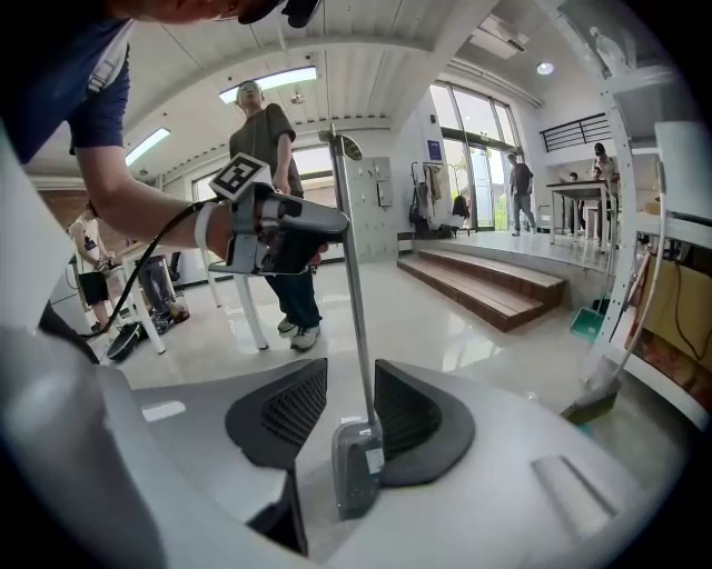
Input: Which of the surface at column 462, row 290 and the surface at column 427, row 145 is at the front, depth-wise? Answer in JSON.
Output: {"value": "surface at column 462, row 290"}
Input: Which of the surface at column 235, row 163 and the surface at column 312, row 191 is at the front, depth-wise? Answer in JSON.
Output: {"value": "surface at column 235, row 163"}
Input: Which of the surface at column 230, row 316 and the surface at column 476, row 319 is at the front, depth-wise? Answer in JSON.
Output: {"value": "surface at column 476, row 319"}
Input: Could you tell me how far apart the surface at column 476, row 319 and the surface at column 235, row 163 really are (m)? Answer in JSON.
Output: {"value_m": 1.14}
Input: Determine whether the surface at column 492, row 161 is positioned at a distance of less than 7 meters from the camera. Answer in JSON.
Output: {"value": true}
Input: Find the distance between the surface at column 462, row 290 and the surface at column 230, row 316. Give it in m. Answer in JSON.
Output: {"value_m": 1.82}
